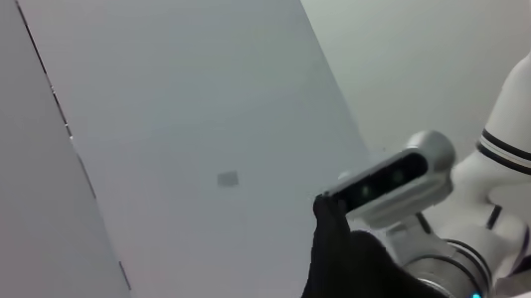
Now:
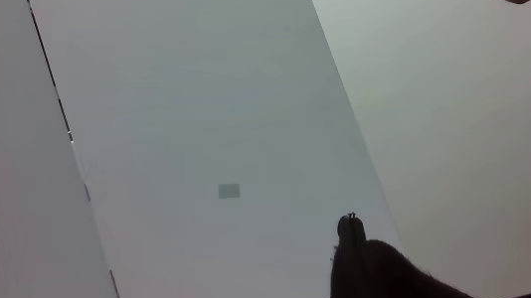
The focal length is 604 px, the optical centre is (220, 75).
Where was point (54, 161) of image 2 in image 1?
[56, 161]
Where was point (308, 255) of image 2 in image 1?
[306, 234]
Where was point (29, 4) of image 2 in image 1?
[20, 9]
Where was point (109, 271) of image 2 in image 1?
[117, 262]
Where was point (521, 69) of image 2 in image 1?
[510, 33]
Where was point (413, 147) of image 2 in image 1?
[408, 117]
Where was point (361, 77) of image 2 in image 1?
[353, 52]
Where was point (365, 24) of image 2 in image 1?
out of view
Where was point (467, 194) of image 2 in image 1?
[463, 159]
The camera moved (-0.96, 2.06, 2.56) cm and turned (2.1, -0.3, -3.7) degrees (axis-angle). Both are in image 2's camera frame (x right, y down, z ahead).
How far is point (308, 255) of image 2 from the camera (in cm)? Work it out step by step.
Same point in image 1: (306, 234)
Lens distortion: small
Corrected for the turn = (306, 234) rotated by (-2.1, 0.3, 3.7) degrees = (299, 263)
Disparity in x = 299 - 308 = -9 px, too small to triangulate
Estimated depth ~ 85.7 cm
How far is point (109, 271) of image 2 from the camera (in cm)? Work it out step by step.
Same point in image 1: (117, 262)
Lens distortion: small
Corrected for the turn = (117, 262) rotated by (-2.1, 0.3, 3.7) degrees = (106, 279)
Disparity in y = 279 - 271 = 8 px, too small to triangulate
Estimated depth ~ 89.3 cm
